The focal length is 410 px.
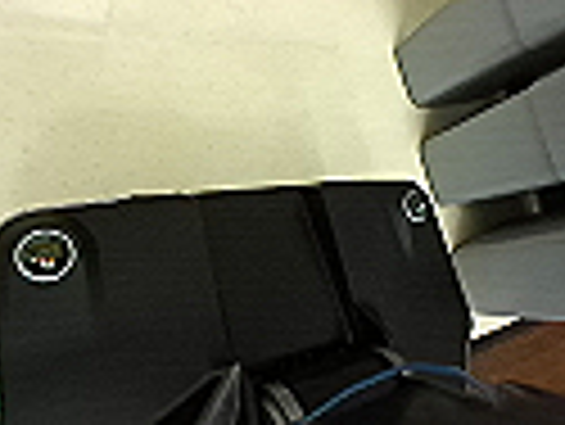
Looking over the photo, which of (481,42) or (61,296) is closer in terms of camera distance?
(61,296)

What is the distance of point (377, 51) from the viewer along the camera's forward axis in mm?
1182

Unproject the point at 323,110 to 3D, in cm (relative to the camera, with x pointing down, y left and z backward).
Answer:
(-25.7, -10.3, -103.5)

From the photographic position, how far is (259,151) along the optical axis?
922 millimetres

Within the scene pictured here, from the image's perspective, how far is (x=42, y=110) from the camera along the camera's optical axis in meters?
0.740

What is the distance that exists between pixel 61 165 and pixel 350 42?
0.804 metres

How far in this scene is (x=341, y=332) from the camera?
58.1 centimetres

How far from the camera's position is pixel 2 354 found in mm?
407

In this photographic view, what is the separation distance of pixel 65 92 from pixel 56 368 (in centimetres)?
53.7

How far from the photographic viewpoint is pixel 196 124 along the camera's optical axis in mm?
870

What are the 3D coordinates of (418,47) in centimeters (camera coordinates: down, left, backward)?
(-46.4, -38.1, -114.0)

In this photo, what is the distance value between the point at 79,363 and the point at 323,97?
823 mm

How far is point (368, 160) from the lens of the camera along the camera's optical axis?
1065mm

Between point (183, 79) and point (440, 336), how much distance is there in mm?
706

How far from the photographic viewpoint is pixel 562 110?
0.821m

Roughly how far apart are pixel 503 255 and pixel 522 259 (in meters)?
0.045

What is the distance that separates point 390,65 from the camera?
119.7 centimetres

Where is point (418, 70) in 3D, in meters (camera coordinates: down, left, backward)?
(-0.405, -0.386, -1.154)

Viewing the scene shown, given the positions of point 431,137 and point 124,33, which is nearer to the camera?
point 124,33

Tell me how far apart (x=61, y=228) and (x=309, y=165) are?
621 mm

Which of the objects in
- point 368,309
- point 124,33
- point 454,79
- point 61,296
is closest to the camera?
point 61,296

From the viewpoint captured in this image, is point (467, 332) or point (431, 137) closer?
point (467, 332)

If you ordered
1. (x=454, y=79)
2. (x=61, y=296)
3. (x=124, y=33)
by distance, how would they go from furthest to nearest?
(x=454, y=79) → (x=124, y=33) → (x=61, y=296)
